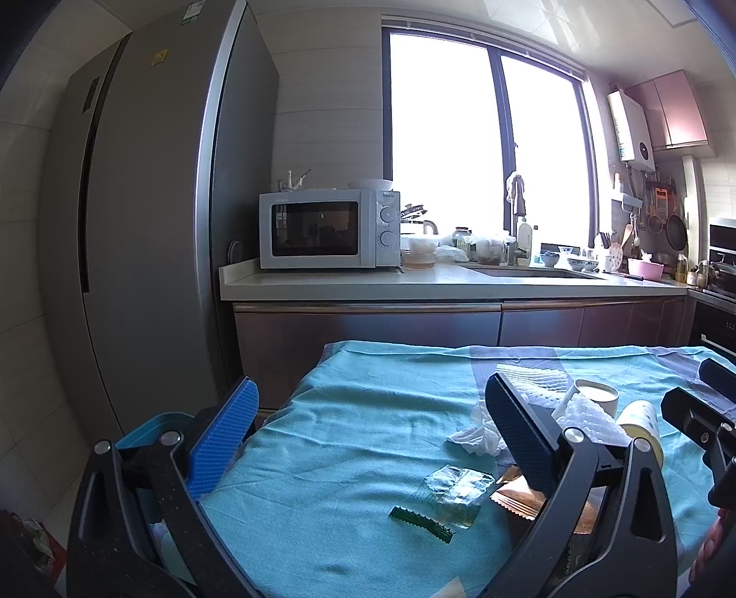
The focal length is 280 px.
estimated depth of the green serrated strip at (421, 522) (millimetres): 142
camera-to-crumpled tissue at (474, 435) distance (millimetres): 214
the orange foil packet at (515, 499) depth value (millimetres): 137
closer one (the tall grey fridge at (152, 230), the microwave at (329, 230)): tall grey fridge
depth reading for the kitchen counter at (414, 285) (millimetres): 668
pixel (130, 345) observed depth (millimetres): 545
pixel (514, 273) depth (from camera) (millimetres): 1091
